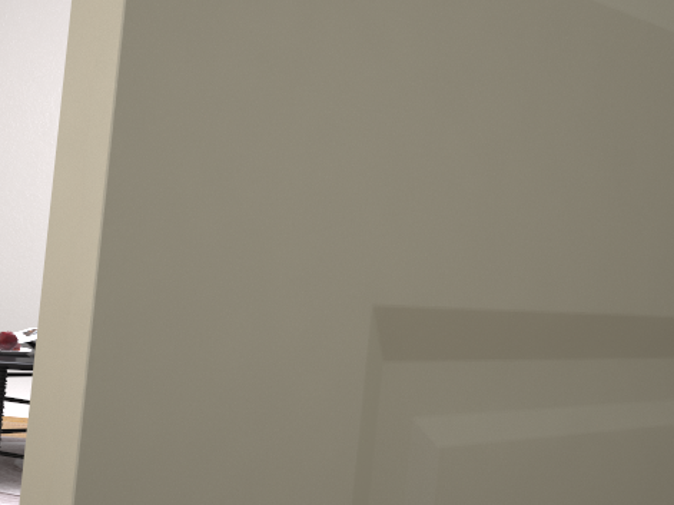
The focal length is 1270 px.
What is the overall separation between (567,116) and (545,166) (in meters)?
0.02

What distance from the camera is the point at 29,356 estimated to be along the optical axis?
4.66 metres

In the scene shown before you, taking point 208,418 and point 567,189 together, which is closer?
point 208,418

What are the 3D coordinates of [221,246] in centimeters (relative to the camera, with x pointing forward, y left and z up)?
(36, 3, 0)

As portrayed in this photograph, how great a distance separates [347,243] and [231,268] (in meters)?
0.05

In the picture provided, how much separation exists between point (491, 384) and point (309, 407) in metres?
0.11

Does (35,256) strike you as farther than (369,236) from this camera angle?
Yes

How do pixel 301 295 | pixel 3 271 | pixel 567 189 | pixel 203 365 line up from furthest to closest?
1. pixel 3 271
2. pixel 567 189
3. pixel 301 295
4. pixel 203 365

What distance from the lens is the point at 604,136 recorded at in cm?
51

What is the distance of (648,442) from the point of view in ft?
1.87

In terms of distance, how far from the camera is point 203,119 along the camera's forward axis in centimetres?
35

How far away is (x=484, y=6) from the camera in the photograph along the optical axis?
445 mm

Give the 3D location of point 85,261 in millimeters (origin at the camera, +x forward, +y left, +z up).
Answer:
(334, 66, -2)

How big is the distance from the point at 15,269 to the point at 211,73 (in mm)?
9524

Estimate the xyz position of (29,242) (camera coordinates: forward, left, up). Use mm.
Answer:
(9576, 2314, 77)

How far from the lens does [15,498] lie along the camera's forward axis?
4.25 meters

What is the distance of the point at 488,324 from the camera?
47 centimetres

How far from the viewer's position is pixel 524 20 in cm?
46

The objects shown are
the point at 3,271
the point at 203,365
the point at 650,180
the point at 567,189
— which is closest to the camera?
the point at 203,365

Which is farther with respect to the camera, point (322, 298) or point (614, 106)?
point (614, 106)

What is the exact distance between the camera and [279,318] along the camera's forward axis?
15.0 inches

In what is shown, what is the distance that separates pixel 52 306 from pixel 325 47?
11 centimetres

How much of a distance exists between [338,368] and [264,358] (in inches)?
1.3
